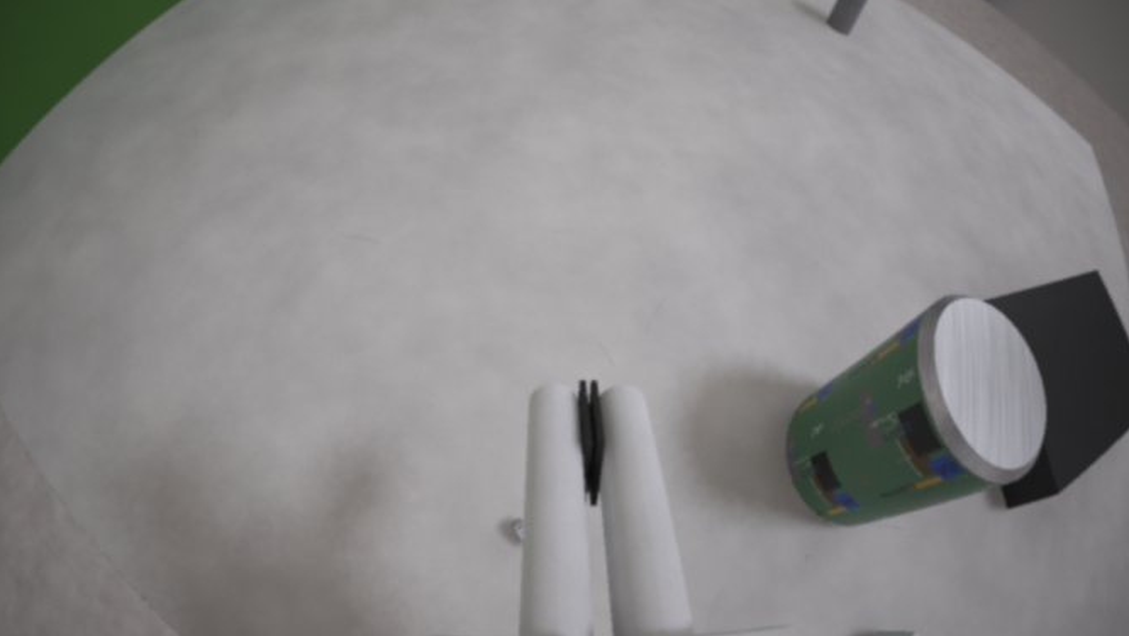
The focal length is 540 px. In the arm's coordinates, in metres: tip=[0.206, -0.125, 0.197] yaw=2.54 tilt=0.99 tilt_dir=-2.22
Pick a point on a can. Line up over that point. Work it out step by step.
Can: at (921, 418)
Going straight down, the gripper lands at: (543, 495)
Gap right in the image: about 0.118 m
Gap up in the image: about 0.006 m
Image right, in the arm's axes = (cos(yaw), sin(yaw)) = (cos(2.54), sin(2.54)) = (-0.824, 0.566)
Image up, in the arm's axes = (-sin(yaw), cos(yaw)) = (-0.566, -0.824)
Move = gap right * image right + gap up * image up = 0.118 * (-0.824, 0.566) + 0.006 * (-0.566, -0.824) = (-0.101, 0.062) m
Target = tip + move = (0.206, -0.125) + (-0.101, 0.062) = (0.105, -0.063) m
Distance to move = sqrt((-0.101)^2 + 0.062^2) = 0.119 m
Lined up before moving (within 0.02 m)? 0.119 >= 0.02, so no
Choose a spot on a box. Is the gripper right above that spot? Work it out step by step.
Box: at (1075, 379)
Going straight down, the gripper lands at: (543, 495)
Gap right in the image: about 0.342 m
Gap up in the image: about 0.042 m
Image right, in the arm's axes = (cos(yaw), sin(yaw)) = (cos(2.54), sin(2.54)) = (-0.824, 0.566)
Image up, in the arm's axes = (-sin(yaw), cos(yaw)) = (-0.566, -0.824)
Move = gap right * image right + gap up * image up = 0.342 * (-0.824, 0.566) + 0.042 * (-0.566, -0.824) = (-0.306, 0.159) m
Target = tip + move = (0.206, -0.125) + (-0.306, 0.159) = (-0.100, 0.034) m
Distance to move = sqrt((-0.306)^2 + 0.159^2) = 0.345 m
Lined up (within 0.02 m)? 0.345 >= 0.02, so no
